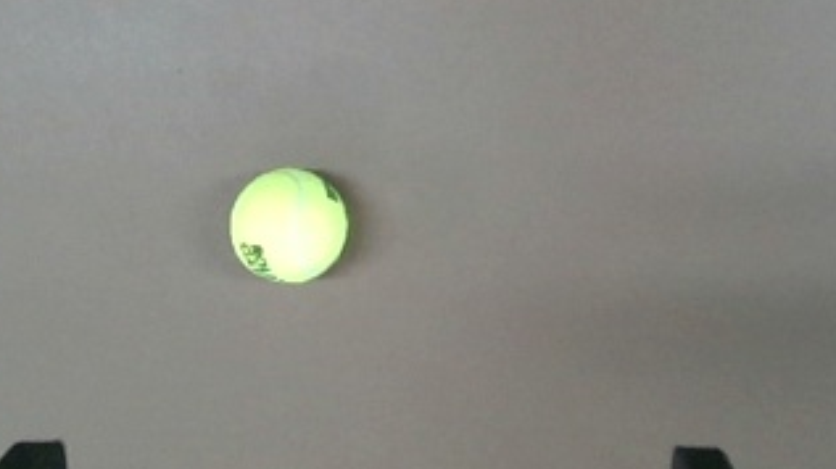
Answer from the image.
**Width of the tennis ball located at (286, 214) greater than 3 centimeters?**
yes

